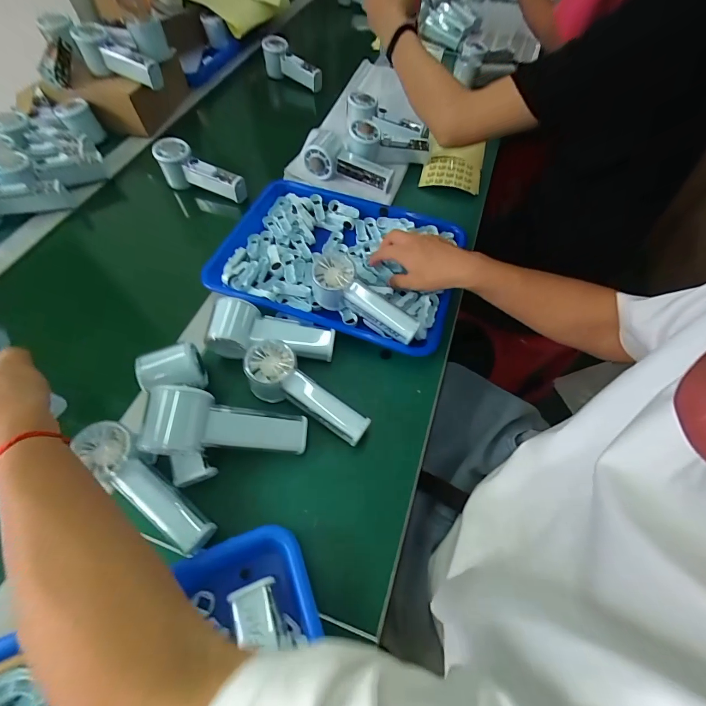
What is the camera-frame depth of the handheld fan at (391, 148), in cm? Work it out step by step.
Edge pixels: (347, 132), (427, 159)
Physical size parallel to the image plane ≈ 15.0 cm
Apparent size = √((427 - 347)² + (159 - 132)²) = 84 px
Focal length ≈ 340 px
Depth = focal length · physical size / apparent size = 340 · 15.0 / 84 = 60.7 cm
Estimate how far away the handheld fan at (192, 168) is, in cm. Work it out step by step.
Edge pixels: (152, 145), (243, 202)
Physical size parallel to the image plane ≈ 17.4 cm
Apparent size = √((243 - 152)² + (202 - 145)²) = 107 px
Depth = focal length · physical size / apparent size = 340 · 17.4 / 107 = 55.3 cm
